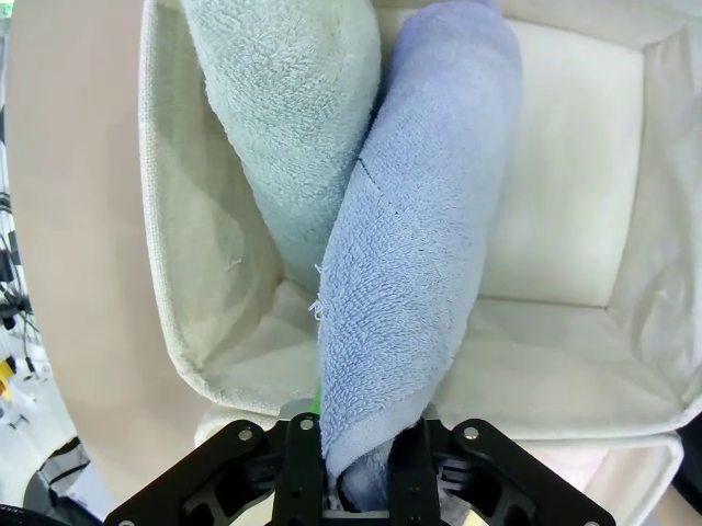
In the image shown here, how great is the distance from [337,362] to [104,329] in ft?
1.194

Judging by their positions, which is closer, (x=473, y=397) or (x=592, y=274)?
(x=473, y=397)

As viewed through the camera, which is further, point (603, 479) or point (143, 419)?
point (143, 419)

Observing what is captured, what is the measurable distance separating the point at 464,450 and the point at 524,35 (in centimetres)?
24.7

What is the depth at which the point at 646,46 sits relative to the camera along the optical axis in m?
0.183

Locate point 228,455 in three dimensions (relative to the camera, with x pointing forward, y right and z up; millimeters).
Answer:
(91, -32, -47)

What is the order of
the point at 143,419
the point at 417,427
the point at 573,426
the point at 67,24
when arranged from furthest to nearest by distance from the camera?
the point at 143,419 → the point at 67,24 → the point at 573,426 → the point at 417,427

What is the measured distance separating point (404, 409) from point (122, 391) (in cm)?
41.5

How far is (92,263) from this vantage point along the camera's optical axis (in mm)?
330

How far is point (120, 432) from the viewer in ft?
1.376

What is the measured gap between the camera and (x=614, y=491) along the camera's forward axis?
0.718ft

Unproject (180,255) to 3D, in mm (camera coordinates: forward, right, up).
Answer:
(168, -79, 7)

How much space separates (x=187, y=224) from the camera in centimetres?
17.0

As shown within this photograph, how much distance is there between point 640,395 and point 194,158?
264 millimetres

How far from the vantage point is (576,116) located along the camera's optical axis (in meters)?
0.224

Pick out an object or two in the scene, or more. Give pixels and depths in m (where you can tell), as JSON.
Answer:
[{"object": "cream bin", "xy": [570, 196], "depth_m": 0.244}, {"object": "periwinkle towel", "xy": [417, 274], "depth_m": 0.105}, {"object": "periwinkle cone", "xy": [423, 251]}, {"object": "grey-green towel", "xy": [291, 122]}]

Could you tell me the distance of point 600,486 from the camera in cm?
23.9

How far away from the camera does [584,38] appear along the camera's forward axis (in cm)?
20.4
